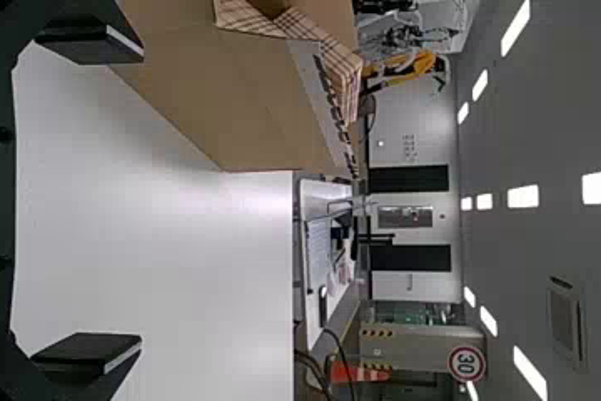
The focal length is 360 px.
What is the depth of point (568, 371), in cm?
378.4
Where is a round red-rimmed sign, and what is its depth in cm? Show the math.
Location: (468, 361)
Endpoints: (449, 364), (484, 364)
Apparent size = 484 - 449 = 35 px
Physical size ≈ 42.5 cm
Distance = focal length * physical size / apparent size = 360 * 42.5 / 35 = 437.1 cm
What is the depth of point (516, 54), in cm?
516.1
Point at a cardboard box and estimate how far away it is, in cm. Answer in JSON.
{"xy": [271, 121], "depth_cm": 34.7}
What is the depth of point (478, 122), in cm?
765.1
